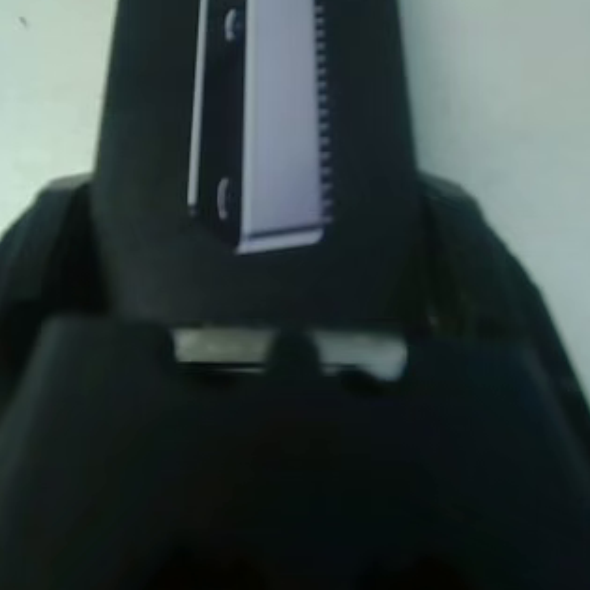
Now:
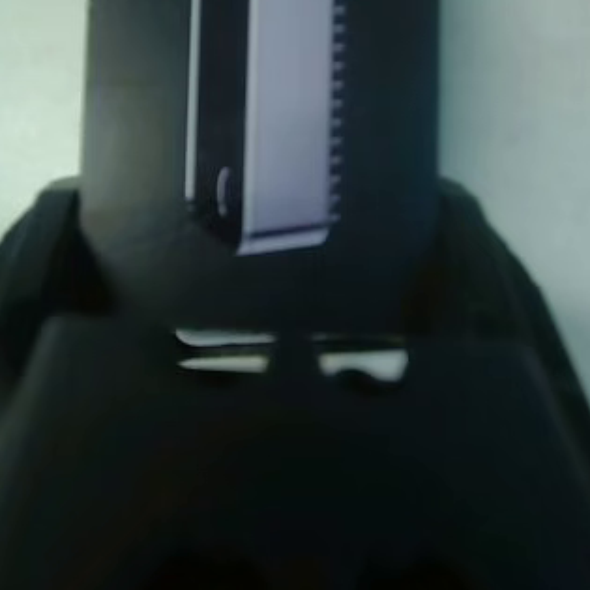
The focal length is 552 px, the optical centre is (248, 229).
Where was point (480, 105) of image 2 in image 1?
[451, 151]
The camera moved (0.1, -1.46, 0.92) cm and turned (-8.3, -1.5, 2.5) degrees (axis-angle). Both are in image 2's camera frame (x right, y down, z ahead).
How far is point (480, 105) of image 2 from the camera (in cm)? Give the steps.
Same point in image 1: (451, 151)
Lens distortion: small
With the camera's turn undone = (451, 151) rotated by (8.3, 1.5, -2.5) degrees = (469, 56)
Disparity in y = 56 - 105 = -49 px
Pixels from centre = 56 - 229 = -173 px
Depth = (focal length · move down - pixels from centre · move ahead) / disparity = (552 · (-1.46) - (-173) · 0.92) / (-49) = (-805.92 - (-159.16)) / (-49) = -646.76 / (-49) = 13.2 cm
